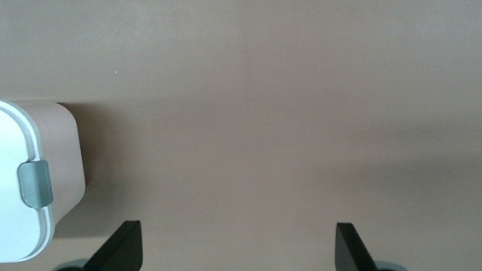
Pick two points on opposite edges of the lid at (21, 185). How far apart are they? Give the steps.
Actual size ≈ 21.3 cm
Edge pixels: (21, 109), (21, 260)
Apparent size = 260 - 109 = 151 px
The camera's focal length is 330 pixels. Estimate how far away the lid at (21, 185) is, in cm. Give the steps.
Distance from the camera = focal length · actual size / apparent size = 330 · 21.3 / 151 = 46.5 cm
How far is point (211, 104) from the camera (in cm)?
56.9
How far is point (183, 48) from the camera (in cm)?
55.6
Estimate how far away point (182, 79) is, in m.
0.565
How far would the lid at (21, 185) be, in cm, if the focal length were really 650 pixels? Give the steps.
Distance from the camera = focal length · actual size / apparent size = 650 · 21.3 / 151 = 91.7 cm
